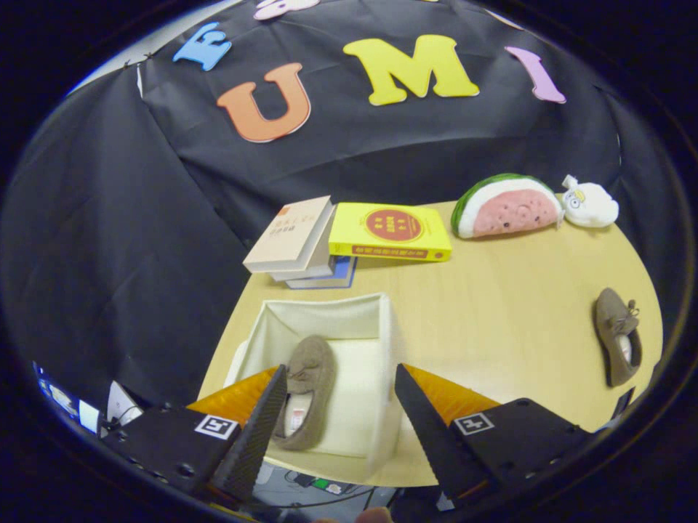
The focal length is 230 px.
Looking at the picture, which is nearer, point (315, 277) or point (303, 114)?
point (315, 277)

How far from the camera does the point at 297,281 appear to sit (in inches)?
22.00

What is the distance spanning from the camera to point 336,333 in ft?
1.227

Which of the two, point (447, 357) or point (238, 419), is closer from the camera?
point (238, 419)

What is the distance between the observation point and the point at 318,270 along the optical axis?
1.707ft

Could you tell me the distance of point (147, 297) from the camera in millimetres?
606

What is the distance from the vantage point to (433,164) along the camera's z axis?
67.5 cm

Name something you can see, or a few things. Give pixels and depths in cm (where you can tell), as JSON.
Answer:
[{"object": "watermelon plush", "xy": [506, 205], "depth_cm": 42.2}, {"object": "brown suede shoe", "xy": [310, 388], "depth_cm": 30.6}, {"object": "yellow book", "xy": [392, 230], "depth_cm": 51.1}, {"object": "white plush toy", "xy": [590, 203]}, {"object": "white storage box", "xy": [376, 316]}]

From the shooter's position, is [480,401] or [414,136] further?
[414,136]

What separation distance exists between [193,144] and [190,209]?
1.041ft

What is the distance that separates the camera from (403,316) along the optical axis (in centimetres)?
41.8

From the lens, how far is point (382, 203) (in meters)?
0.817

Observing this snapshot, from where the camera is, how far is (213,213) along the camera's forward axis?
0.863m

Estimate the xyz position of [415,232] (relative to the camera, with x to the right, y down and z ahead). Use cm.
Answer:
(14.9, -7.6, 50.8)

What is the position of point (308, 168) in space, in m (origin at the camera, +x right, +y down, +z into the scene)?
(-0.141, -0.378, 0.758)

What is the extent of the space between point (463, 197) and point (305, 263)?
42.2cm

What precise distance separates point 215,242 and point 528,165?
128.4 cm

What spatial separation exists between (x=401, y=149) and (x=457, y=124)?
22.1 centimetres
